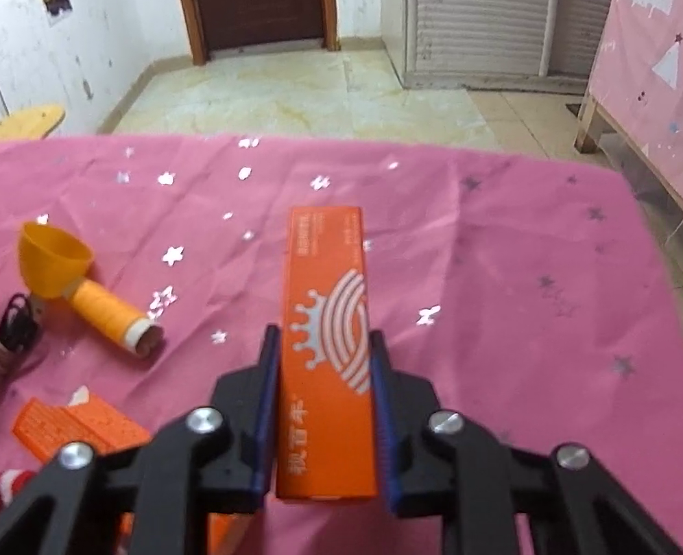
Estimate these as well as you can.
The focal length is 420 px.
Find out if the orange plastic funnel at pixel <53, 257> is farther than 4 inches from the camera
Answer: yep
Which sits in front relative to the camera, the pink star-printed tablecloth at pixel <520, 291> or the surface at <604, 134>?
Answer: the pink star-printed tablecloth at pixel <520, 291>
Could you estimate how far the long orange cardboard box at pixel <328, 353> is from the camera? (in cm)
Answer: about 10.7 centimeters
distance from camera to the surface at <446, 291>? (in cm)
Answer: about 17.9 centimeters
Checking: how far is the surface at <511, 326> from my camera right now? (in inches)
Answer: about 6.5 inches
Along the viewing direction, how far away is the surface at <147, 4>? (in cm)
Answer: about 189.8 centimeters
